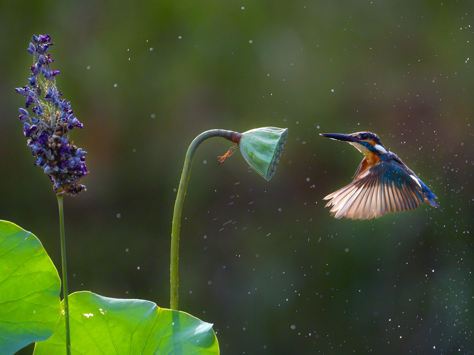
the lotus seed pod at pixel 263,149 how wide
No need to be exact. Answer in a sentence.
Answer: For the lotus seed pod at pixel 263,149, the width is 0.04 m.
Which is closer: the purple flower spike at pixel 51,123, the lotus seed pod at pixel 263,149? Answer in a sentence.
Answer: Of the two, the purple flower spike at pixel 51,123 and the lotus seed pod at pixel 263,149, the one nearest the camera is the purple flower spike.
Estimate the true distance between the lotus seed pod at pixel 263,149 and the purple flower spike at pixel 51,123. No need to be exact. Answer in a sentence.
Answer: The lotus seed pod at pixel 263,149 and the purple flower spike at pixel 51,123 sit about 0.17 m from each other.
